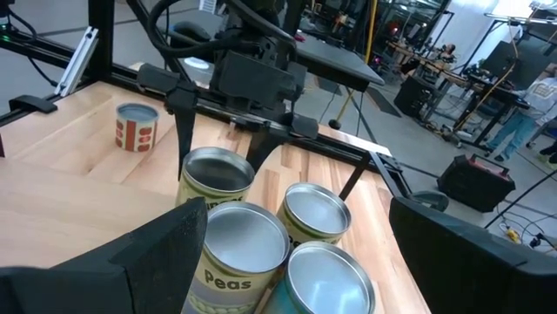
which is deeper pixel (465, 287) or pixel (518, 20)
pixel (518, 20)
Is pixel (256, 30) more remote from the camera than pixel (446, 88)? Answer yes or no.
no
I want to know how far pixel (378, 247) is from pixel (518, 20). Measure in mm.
roughly 4616 mm
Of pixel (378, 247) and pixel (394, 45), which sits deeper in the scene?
pixel (394, 45)
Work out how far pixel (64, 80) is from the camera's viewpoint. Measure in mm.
roughly 521 mm
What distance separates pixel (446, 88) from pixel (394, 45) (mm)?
roughly 1173 mm
